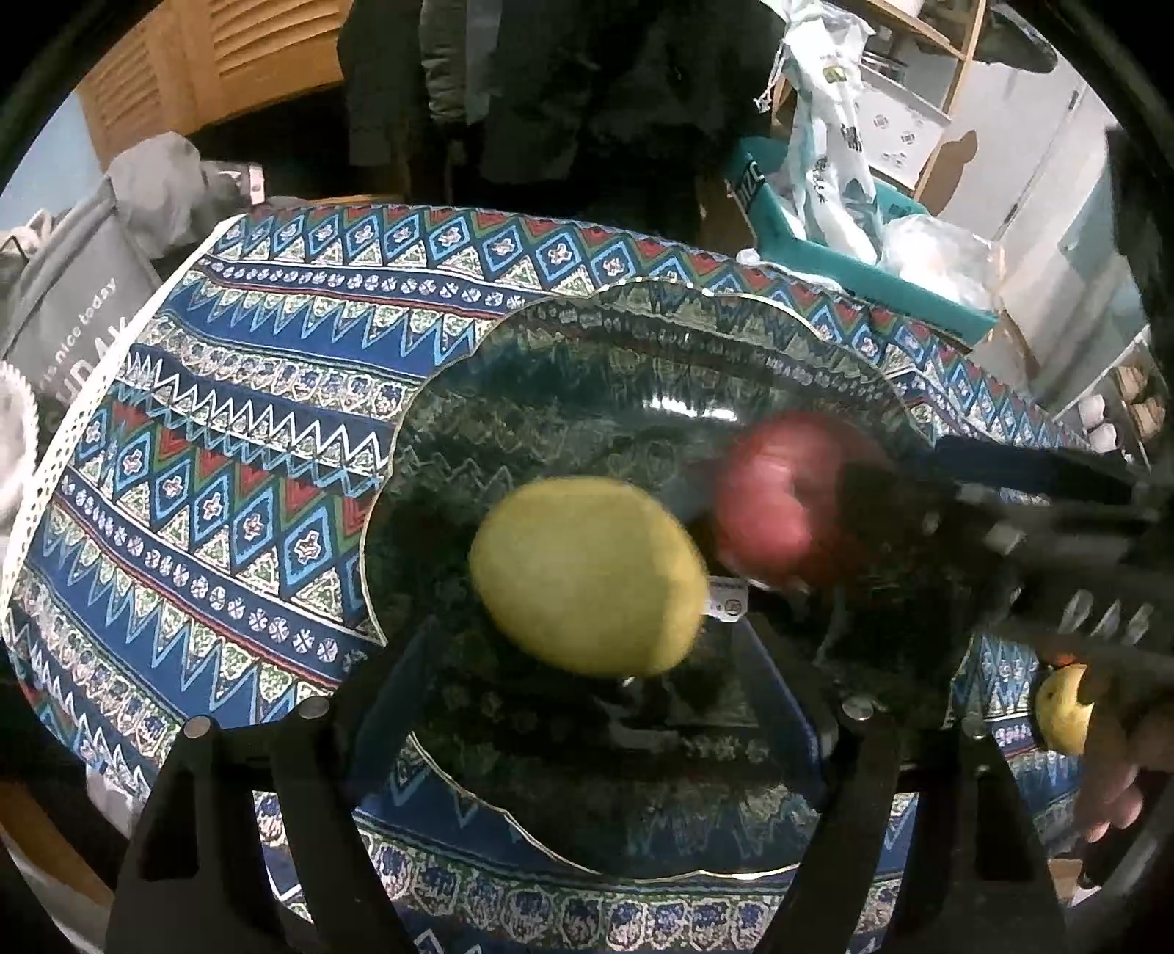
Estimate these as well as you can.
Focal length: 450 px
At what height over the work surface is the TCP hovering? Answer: 0.05m.
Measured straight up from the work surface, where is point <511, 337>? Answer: 0.03m.
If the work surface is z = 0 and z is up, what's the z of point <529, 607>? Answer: 0.05m.
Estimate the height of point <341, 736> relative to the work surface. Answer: 0.10m.
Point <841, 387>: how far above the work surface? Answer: 0.04m.
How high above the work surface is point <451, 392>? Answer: 0.03m.
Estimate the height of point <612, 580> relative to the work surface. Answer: 0.06m.
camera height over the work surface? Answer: 0.18m.
